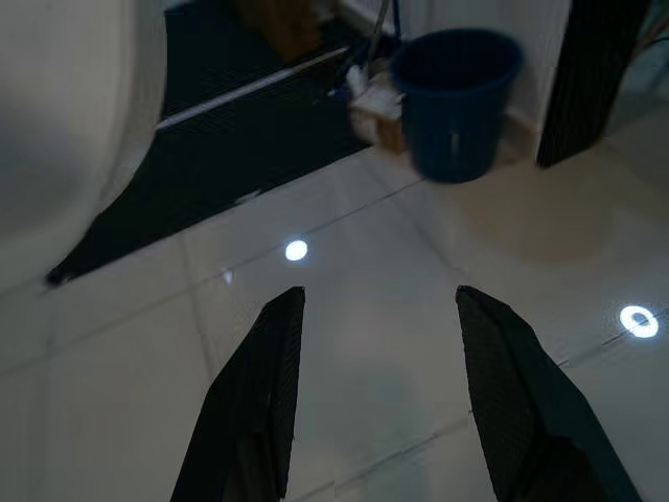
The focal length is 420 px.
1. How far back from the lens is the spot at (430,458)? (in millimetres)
Roughly 697mm.
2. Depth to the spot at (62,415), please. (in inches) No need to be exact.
Roughly 35in from the viewpoint.
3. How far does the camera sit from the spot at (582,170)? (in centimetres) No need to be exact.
Estimated at 97cm.
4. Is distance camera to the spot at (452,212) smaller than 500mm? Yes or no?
no
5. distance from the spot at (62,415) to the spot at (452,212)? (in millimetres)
That's roughly 955mm.
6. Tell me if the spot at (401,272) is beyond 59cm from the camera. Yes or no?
yes
